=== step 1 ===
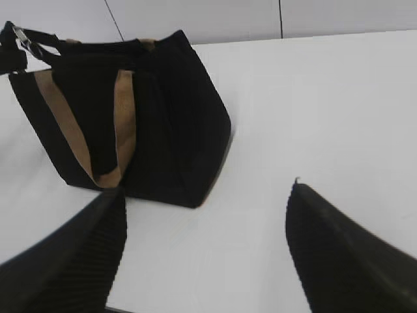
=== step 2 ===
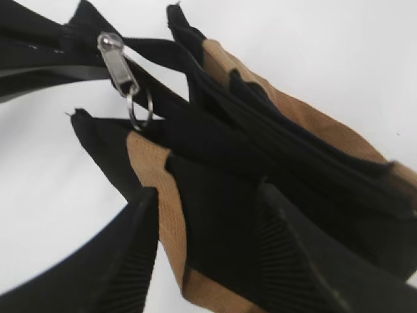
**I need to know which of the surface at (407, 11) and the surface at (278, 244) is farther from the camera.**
The surface at (407, 11)

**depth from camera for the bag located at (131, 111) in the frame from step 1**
~357 mm

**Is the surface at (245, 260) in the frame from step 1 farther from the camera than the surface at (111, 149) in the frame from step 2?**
Yes

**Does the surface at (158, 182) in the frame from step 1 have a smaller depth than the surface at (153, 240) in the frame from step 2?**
No

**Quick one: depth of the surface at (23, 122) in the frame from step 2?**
~392 mm

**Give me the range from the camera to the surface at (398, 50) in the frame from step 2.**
~358 mm

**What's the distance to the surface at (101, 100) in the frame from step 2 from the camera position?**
~386 mm

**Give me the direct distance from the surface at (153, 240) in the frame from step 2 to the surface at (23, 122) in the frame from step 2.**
~355 mm

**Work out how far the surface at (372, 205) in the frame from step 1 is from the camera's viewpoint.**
~336 mm

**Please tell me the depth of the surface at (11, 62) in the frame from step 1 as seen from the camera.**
~436 mm

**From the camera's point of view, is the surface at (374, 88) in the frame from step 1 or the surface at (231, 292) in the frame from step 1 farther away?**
The surface at (374, 88) in the frame from step 1

